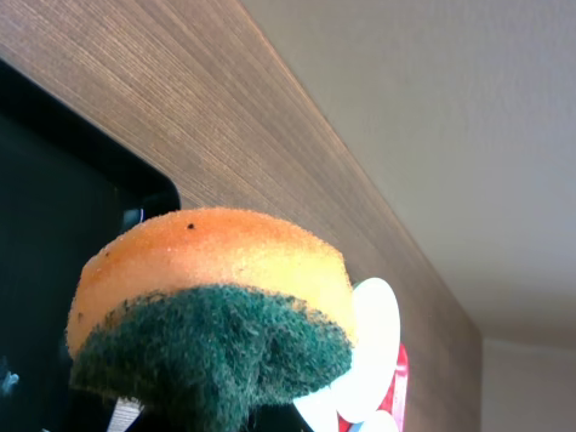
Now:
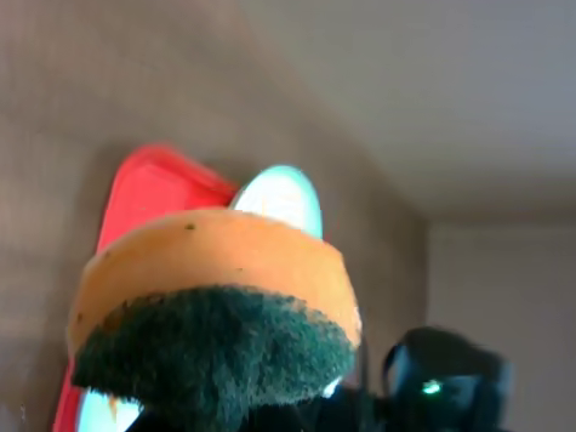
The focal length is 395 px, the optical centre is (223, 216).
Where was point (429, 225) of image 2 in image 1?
[484, 332]
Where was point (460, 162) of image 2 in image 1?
[522, 279]
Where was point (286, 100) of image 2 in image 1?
[376, 213]
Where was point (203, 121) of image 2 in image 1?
[320, 231]
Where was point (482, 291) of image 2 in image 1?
[540, 409]
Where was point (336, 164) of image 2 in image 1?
[409, 269]
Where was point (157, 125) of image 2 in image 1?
hidden
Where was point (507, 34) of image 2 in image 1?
[575, 187]
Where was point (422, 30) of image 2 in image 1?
[500, 175]
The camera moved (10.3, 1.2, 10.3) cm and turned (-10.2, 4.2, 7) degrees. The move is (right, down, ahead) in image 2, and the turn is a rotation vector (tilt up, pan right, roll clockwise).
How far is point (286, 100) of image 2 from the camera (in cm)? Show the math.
In image 1: (376, 213)
Lens distortion: small
Corrected for the turn = (376, 213) rotated by (10.2, -4.2, -7) degrees = (341, 126)
Parallax in x = 341 − 286 = 55 px
Pixels from centre = 341 − 223 = 118 px
Depth = (focal length × move right − pixels from centre × move ahead) ÷ parallax = (395 × 10.3 − 118 × 10.3) ÷ 55 = (4068.5 − 1215.4) ÷ 55 = 2853.1 ÷ 55 = 51.9 cm
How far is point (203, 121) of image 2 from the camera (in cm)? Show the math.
In image 1: (320, 231)
Lens distortion: small
Corrected for the turn = (320, 231) rotated by (10.2, -4.2, -7) degrees = (288, 151)
Parallax in x = 288 − 203 = 85 px
Pixels from centre = 288 − 223 = 65 px
Depth = (focal length × move right − pixels from centre × move ahead) ÷ parallax = (395 × 10.3 − 65 × 10.3) ÷ 85 = (4068.5 − 669.5) ÷ 85 = 3399 ÷ 85 = 40.0 cm
